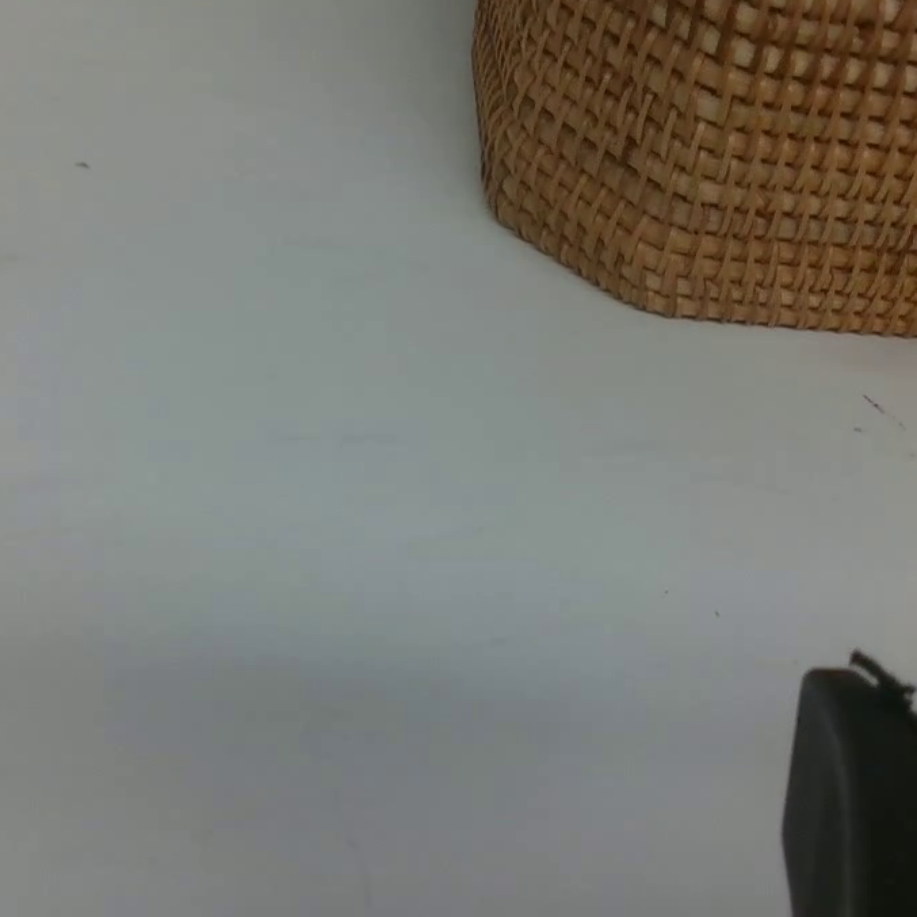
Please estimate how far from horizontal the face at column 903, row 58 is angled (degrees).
85°
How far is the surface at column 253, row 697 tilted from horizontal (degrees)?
0°
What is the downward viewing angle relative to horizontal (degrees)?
45°
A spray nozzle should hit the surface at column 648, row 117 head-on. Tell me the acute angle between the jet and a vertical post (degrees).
90°
